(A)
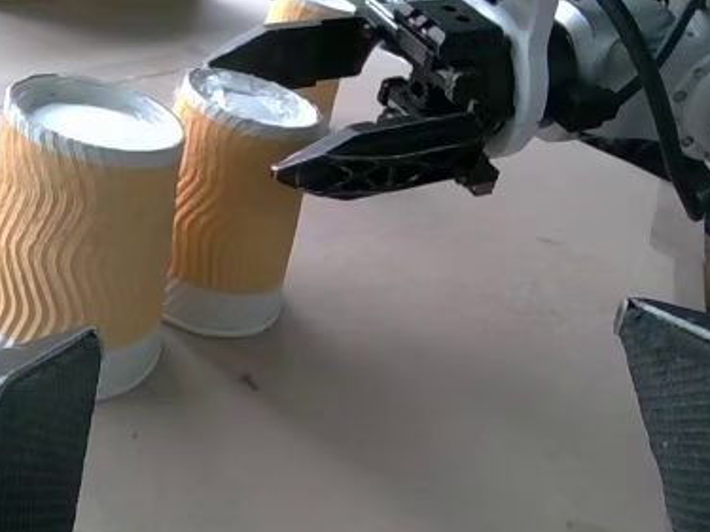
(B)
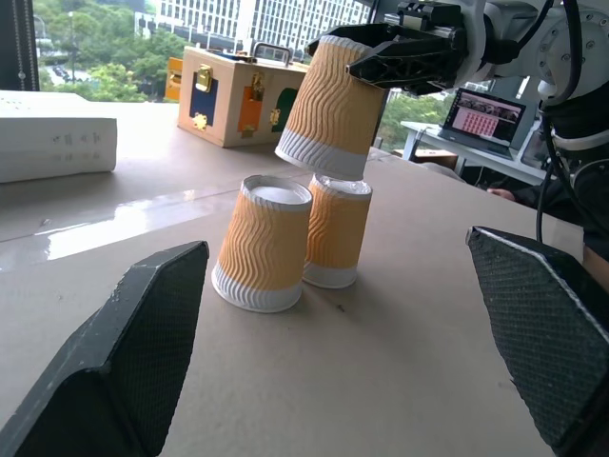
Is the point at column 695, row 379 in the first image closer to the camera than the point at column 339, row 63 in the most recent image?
yes
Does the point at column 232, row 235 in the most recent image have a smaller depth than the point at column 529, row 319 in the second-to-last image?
yes
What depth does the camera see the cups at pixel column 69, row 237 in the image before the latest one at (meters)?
0.212 m
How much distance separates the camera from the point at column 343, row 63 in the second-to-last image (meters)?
0.337 m
